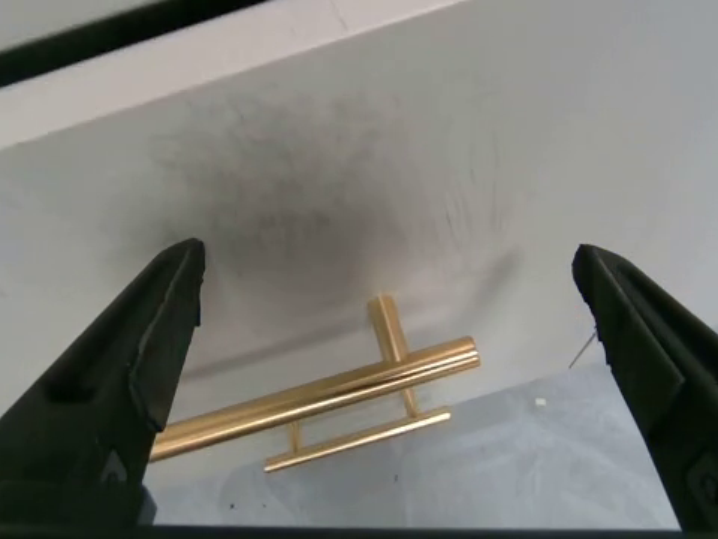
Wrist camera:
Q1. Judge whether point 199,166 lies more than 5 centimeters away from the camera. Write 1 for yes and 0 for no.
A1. 1

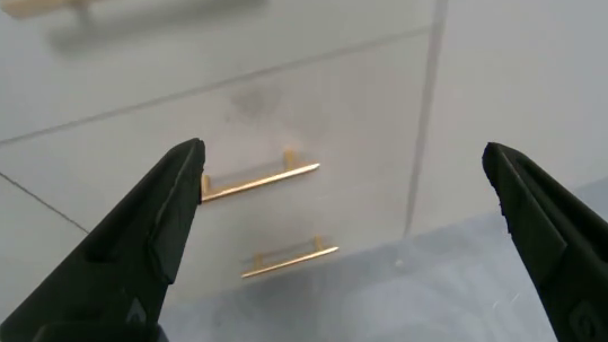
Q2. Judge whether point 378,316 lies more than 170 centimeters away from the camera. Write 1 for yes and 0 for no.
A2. 0

